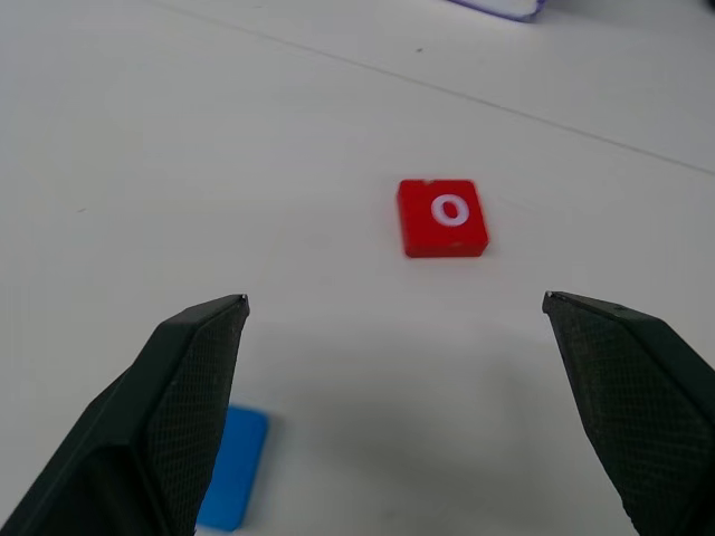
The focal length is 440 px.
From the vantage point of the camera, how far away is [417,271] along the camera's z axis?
0.526ft

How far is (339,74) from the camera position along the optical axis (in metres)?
0.217

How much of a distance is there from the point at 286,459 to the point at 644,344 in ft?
0.293

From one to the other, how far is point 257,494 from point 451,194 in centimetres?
12.0

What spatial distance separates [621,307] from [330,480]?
0.268 ft

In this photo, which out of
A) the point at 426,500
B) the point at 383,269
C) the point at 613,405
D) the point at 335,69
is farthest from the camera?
the point at 335,69

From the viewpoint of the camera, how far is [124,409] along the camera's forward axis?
0.196ft

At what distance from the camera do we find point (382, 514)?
111 millimetres

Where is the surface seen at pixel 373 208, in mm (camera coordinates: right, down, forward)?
(9, -24, 175)

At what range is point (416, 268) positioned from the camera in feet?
0.529

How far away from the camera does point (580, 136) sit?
0.216 metres

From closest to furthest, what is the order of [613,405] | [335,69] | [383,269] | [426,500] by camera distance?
1. [613,405]
2. [426,500]
3. [383,269]
4. [335,69]

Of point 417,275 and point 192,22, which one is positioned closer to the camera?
point 417,275

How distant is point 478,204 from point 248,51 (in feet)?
0.460

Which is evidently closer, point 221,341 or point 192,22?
point 221,341

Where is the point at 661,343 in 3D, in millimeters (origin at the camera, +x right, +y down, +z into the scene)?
(50, 12, 70)

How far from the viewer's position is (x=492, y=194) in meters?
0.186

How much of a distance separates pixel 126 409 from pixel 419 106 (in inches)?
7.53

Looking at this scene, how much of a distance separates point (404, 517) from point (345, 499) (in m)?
0.016

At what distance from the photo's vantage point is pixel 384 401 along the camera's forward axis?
0.400 ft

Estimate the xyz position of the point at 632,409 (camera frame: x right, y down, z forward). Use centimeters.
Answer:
(4.6, 2.3, 7.2)

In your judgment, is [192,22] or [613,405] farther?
[192,22]

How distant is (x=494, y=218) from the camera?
18.0 cm
